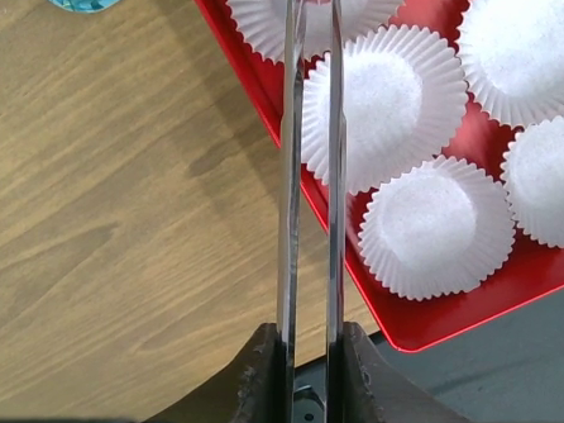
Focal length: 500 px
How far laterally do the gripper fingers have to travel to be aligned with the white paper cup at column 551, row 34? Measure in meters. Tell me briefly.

Best guess: 0.110 metres right.

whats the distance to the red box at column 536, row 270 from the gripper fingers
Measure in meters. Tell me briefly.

Looks like 0.148 metres.

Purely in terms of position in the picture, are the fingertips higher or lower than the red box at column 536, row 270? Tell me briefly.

The fingertips are lower in the picture.

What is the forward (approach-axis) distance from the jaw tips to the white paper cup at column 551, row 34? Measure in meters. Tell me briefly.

Around 0.143 metres forward.

